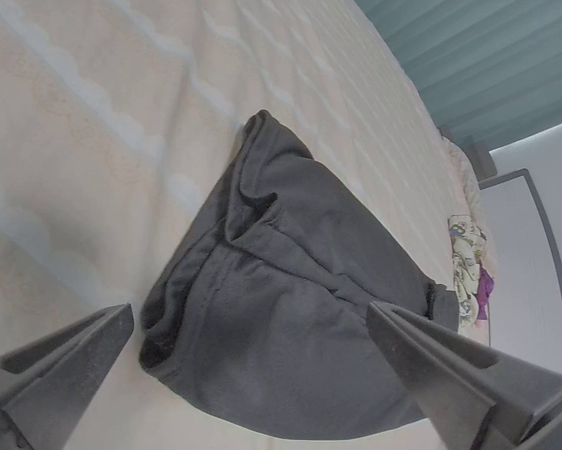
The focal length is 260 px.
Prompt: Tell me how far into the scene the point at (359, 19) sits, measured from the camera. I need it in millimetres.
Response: About 745 mm

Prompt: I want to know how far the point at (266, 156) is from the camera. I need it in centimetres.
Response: About 17.7 cm

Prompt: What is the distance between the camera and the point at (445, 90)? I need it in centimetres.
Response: About 143.5 cm

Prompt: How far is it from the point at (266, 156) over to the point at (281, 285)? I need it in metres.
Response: About 0.089 m

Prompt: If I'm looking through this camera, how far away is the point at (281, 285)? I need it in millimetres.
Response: About 172 mm

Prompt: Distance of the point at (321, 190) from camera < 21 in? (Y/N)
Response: Y

